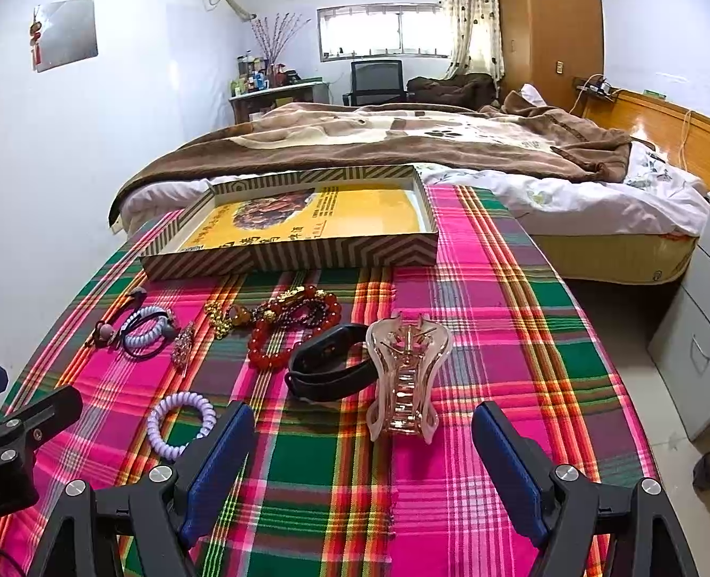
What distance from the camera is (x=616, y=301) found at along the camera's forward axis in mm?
920

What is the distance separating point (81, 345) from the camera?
255 mm

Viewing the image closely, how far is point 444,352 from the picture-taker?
16.8 cm

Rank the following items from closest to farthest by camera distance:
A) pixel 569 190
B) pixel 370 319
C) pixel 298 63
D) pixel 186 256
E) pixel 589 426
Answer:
pixel 589 426
pixel 370 319
pixel 186 256
pixel 569 190
pixel 298 63

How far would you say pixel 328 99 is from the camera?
8.246 ft

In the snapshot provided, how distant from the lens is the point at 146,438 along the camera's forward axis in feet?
0.569

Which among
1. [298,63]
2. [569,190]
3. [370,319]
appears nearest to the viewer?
[370,319]

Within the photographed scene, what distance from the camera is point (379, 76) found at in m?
2.365

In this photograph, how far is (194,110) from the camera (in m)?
1.879

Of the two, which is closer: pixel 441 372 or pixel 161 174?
pixel 441 372

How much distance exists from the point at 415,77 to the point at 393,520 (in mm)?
2994

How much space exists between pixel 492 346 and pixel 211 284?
27.0cm

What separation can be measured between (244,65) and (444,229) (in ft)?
9.702

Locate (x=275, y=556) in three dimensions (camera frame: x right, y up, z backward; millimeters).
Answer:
(-40, -130, -117)

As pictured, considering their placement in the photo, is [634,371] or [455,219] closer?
[455,219]

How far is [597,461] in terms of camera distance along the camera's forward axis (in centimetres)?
13.5

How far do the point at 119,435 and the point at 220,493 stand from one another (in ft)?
0.558

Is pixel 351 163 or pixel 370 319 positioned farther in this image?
pixel 351 163

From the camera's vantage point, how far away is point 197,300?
0.296 metres

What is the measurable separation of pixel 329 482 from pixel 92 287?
0.418 m

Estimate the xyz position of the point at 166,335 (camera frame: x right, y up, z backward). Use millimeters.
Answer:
(-164, -37, -250)

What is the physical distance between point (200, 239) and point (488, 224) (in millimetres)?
367

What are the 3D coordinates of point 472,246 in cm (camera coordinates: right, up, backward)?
(12.5, 4.6, -33.6)
